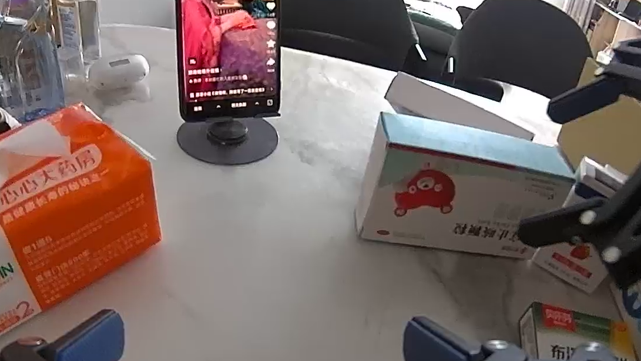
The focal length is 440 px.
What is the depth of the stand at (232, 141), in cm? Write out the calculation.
Actual size ≈ 8.4 cm
Edge pixels: (178, 143), (277, 140)
Size in pixels = √((277 - 178)² + (143 - 140)²) = 99 px
Depth = focal length · actual size / size in pixels = 440 · 8.4 / 99 = 37.3 cm
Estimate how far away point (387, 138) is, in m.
0.241
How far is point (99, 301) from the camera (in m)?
0.232
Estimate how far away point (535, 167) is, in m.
0.238
